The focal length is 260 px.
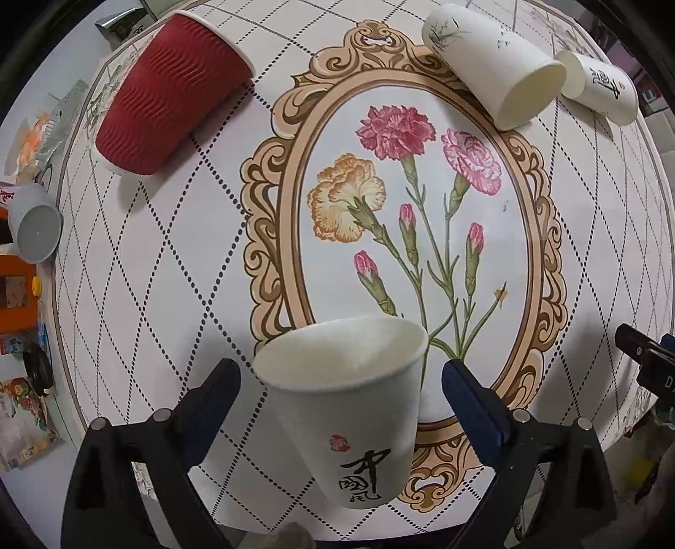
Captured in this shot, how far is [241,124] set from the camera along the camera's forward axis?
146mm

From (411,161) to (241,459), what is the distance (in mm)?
237

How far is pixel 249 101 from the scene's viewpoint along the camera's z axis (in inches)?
5.72

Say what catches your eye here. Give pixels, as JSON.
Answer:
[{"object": "grey cup", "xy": [36, 223]}, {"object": "smaller calligraphy cup", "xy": [603, 86]}, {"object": "red ribbed cup", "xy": [168, 93]}]

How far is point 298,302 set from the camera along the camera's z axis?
147 millimetres

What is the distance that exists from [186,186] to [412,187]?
0.501 ft

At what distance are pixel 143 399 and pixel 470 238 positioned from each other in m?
0.279

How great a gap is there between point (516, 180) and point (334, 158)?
0.398 ft

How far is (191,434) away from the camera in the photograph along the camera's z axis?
0.201 feet

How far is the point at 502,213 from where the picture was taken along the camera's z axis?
0.135 m

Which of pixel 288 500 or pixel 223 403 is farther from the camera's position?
pixel 288 500

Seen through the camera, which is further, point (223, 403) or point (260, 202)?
point (260, 202)

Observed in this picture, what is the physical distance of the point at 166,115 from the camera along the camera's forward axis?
0.109 metres

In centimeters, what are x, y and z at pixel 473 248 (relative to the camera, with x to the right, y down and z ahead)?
(7.9, -2.3, 13.7)

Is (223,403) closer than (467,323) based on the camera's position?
Yes

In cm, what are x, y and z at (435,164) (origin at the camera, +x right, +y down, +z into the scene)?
(5.8, -7.5, 13.7)

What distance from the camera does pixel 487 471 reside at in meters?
0.140

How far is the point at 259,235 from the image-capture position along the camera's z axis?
147 mm
